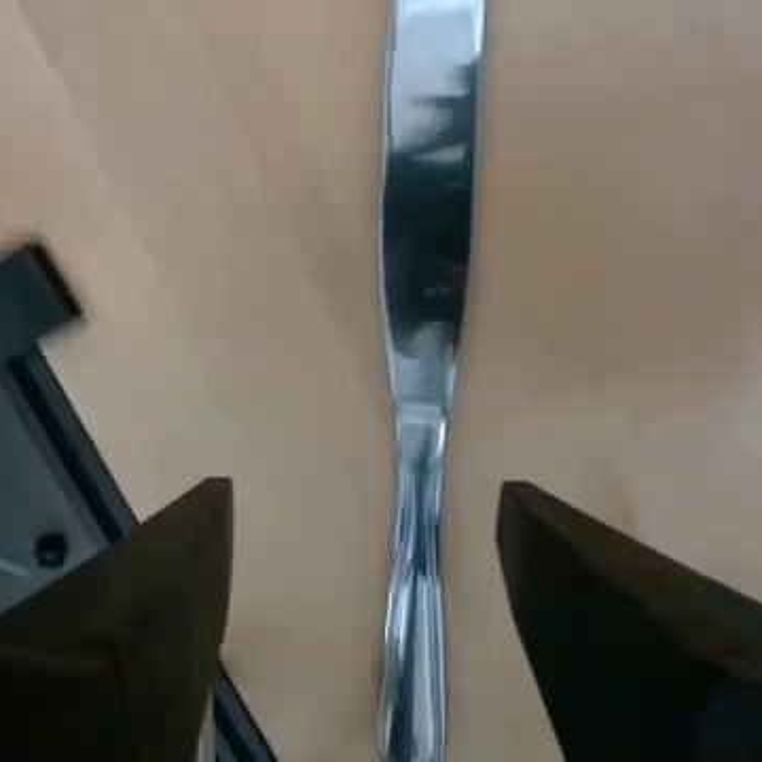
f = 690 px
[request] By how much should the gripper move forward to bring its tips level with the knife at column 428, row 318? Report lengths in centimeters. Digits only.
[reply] 4.8
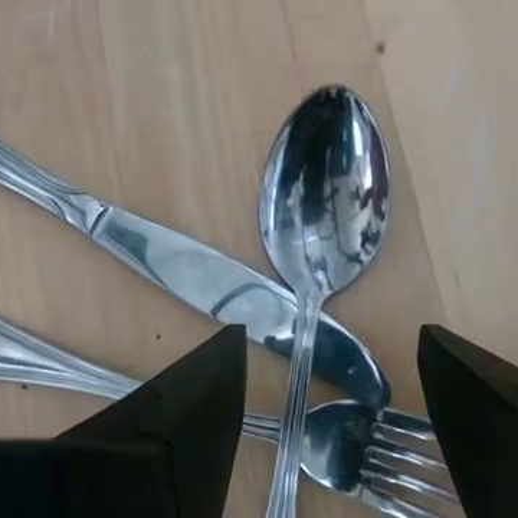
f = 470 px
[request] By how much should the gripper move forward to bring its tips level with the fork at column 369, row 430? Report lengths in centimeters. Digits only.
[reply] 1.2
